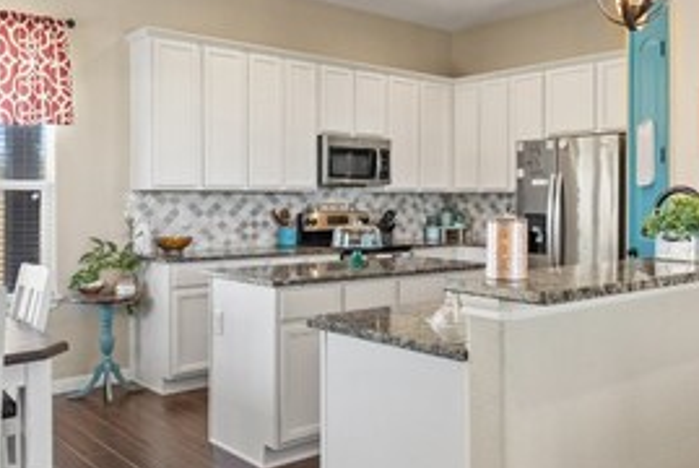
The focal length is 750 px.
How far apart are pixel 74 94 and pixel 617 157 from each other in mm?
3876

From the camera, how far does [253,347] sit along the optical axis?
3.79 m

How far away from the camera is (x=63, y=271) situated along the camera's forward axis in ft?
17.0

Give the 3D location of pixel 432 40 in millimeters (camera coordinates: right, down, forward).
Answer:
(857, -1985, 7515)

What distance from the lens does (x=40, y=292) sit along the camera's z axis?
3332mm

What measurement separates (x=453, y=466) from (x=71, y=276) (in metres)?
3.85

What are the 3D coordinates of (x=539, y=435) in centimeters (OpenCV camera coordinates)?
(47, 50, 186)

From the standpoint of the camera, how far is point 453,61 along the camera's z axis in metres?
7.70

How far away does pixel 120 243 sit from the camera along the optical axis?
17.7 ft

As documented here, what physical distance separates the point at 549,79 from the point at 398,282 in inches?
117

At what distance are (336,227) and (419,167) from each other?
1.11 metres

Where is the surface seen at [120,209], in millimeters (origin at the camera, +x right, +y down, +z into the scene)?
(-1638, -186, 5411)

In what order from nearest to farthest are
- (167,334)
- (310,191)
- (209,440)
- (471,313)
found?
(471,313) < (209,440) < (167,334) < (310,191)

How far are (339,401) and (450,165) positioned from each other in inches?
202

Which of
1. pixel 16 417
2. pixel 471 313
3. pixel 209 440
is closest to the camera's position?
pixel 471 313

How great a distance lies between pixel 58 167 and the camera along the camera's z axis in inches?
202

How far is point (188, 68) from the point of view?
210 inches

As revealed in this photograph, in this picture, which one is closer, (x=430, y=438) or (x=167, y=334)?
(x=430, y=438)

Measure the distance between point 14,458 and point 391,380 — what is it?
190 cm

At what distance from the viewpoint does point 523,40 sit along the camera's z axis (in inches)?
275

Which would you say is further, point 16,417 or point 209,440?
point 209,440

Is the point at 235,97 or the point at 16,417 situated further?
the point at 235,97

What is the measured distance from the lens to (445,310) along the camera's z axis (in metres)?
2.47
